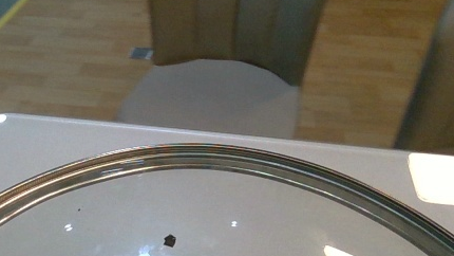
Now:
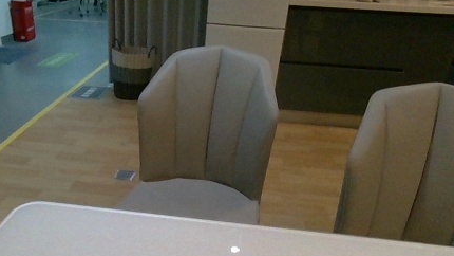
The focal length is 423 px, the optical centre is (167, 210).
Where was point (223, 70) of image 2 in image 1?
out of view
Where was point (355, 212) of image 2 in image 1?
[432, 104]
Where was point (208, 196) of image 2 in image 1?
[237, 82]
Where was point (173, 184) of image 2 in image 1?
[194, 68]
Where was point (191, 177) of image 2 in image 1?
[216, 57]
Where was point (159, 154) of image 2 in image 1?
[176, 30]
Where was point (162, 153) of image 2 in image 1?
[178, 28]
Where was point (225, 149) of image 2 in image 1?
[259, 19]
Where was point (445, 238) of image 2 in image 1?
out of view
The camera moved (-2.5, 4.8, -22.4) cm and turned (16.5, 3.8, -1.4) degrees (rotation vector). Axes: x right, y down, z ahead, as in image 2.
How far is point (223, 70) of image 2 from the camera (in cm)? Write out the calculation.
Same point in image 1: out of view, so can't triangulate
Estimated depth ≈ 145.1 cm
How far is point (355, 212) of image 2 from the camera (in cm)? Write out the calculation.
Same point in image 1: (432, 104)
Lens distortion: small
Without the rotation = (432, 104) rotated by (-16.5, -3.8, 1.4) degrees = (389, 235)
Disparity in x = 389 - 355 = 34 px
Pixels from centre = 389 - 167 = 222 px
Depth = (focal length * move right - pixels from centre * move ahead) / disparity = (423 * (-2.5) - 222 * (-22.4)) / 34 = (-1057.5 - (-4972.8)) / 34 = 3915.3 / 34 = 115.2 cm
